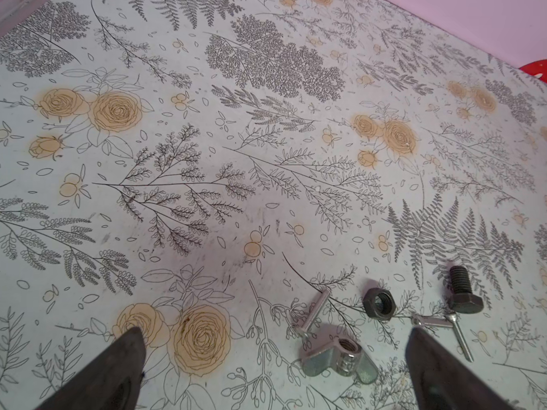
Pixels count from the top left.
What's the approach-axis offset to the silver wing nut at pixel column 336, row 356 from the fingertips, in millimetres? A rough figure will do. Answer: 49 millimetres
teleop check: sideways distance from claw to the silver wing nut at pixel column 336, row 356, in millimetres? A rough figure will do. Answer: right by 38 millimetres
How much should the hand move up or down, in its own frame, to line up with the silver wing nut at pixel column 336, row 356, in millimetres? A rough figure will do. Answer: down by 87 millimetres
